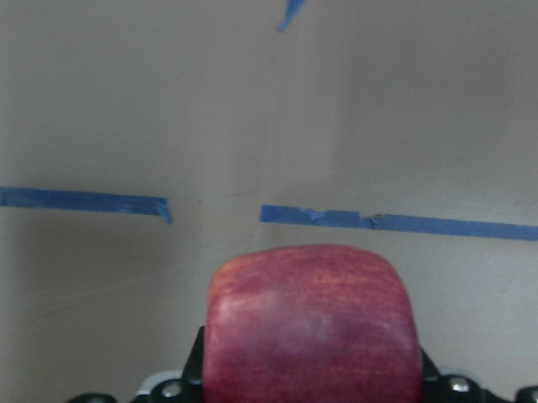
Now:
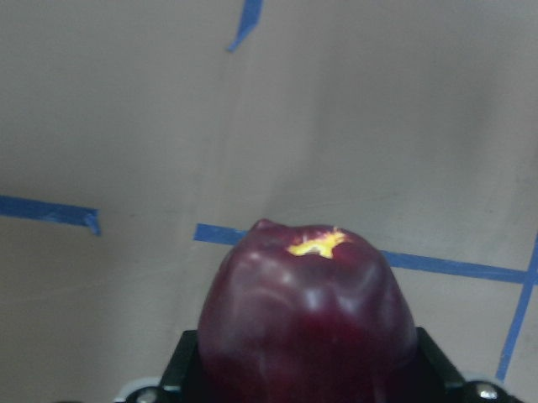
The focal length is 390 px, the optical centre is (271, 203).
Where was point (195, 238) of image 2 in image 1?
[261, 219]
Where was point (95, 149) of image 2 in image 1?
[160, 140]
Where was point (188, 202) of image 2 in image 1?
[252, 184]
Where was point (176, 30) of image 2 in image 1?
[227, 14]
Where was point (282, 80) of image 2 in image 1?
[334, 52]
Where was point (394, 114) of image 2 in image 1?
[453, 76]
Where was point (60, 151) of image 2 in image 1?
[128, 144]
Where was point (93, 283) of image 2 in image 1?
[168, 269]
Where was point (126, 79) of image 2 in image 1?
[184, 68]
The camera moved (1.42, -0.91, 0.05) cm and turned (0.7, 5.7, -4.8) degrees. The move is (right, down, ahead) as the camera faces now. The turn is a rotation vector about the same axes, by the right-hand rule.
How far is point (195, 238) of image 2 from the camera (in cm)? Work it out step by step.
Same point in image 1: (261, 219)
Lens distortion: small
Corrected for the turn = (261, 219) rotated by (-0.7, -5.7, 4.8) degrees = (220, 221)
Shift in x = 220 - 195 = 25 px
Pixels from centre = 220 - 271 = -51 px
Depth = (focal length · move right - pixels from centre · move ahead) / shift = (390 · 1.42 - (-51) · 0.05) / 25 = (553.8 - (-2.55)) / 25 = 556.35 / 25 = 22.3 cm
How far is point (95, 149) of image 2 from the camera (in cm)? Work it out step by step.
Same point in image 1: (160, 140)
Lens distortion: small
Corrected for the turn = (160, 140) rotated by (-0.7, -5.7, 4.8) degrees = (123, 132)
Shift in x = 123 - 95 = 28 px
Pixels from centre = 123 - 271 = -148 px
Depth = (focal length · move right - pixels from centre · move ahead) / shift = (390 · 1.42 - (-148) · 0.05) / 28 = (553.8 - (-7.4)) / 28 = 561.2 / 28 = 20.0 cm
